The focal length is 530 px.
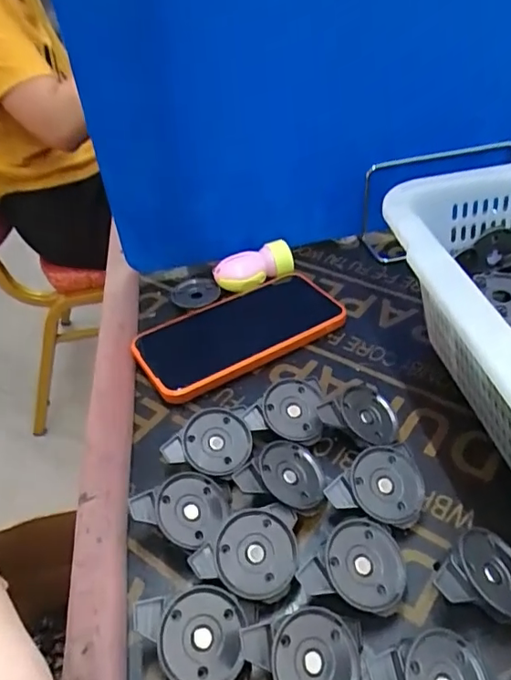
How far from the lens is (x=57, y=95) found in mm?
831

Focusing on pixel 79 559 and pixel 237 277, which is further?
pixel 237 277

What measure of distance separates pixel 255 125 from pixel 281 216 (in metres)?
0.185

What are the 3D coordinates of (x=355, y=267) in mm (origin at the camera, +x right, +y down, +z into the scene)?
(94, -68, 498)

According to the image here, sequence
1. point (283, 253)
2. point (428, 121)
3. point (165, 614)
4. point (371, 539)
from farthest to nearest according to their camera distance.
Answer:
1. point (283, 253)
2. point (428, 121)
3. point (371, 539)
4. point (165, 614)

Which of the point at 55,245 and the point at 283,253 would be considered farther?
the point at 55,245

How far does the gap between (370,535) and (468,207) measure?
0.226 metres

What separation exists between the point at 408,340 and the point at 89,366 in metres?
1.174

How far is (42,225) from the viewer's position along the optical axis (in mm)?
1314

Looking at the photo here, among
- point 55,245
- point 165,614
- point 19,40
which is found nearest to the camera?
point 165,614

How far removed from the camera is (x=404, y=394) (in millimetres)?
374

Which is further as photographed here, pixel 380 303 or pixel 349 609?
pixel 380 303

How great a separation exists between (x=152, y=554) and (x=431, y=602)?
0.491 ft

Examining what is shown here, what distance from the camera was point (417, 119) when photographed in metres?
0.419

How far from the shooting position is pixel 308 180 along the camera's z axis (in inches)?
15.82

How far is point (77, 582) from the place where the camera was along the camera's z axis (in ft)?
0.924

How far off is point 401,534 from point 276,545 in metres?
0.074

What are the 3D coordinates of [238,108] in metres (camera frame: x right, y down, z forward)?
(-0.007, -0.103, 0.235)

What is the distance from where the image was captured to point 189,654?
241 mm

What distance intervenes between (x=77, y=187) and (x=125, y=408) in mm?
837

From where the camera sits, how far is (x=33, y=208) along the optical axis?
1264mm

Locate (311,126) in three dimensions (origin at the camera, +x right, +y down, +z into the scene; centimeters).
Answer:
(3.3, -12.6, 31.2)

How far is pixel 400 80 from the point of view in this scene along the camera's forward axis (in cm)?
34.6
